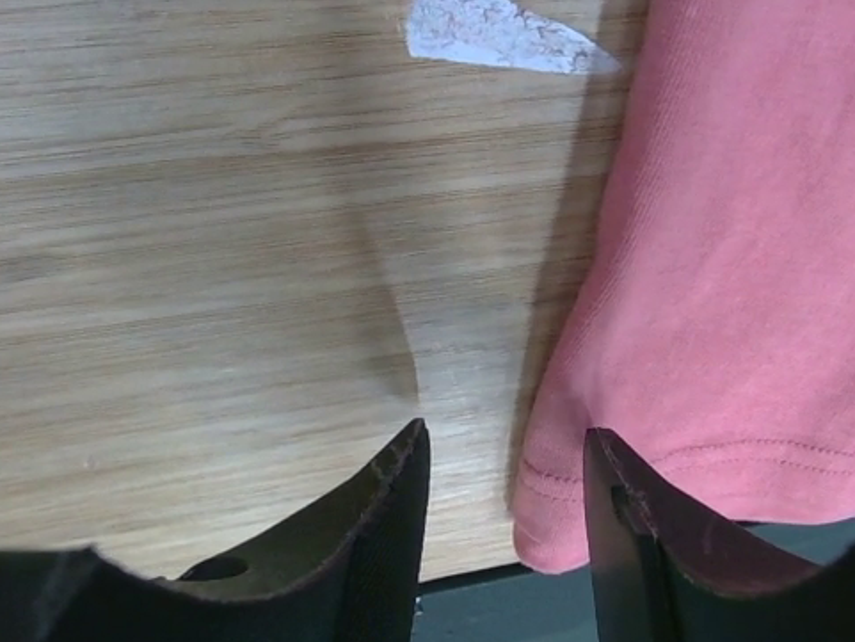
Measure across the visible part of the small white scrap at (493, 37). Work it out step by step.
True span ≈ 3.2 cm
Edges: (410, 10), (596, 72)
Span in the image = √((596 - 410)² + (72 - 10)²) = 196 px
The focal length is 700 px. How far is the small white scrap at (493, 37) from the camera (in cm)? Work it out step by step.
Depth = focal length · true span / span in the image = 700 · 3.2 / 196 = 11.4 cm
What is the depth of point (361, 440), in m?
0.157
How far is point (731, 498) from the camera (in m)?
0.192
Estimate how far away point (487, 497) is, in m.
0.179
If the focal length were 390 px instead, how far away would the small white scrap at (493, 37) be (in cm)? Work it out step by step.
Depth = focal length · true span / span in the image = 390 · 3.2 / 196 = 6.4 cm
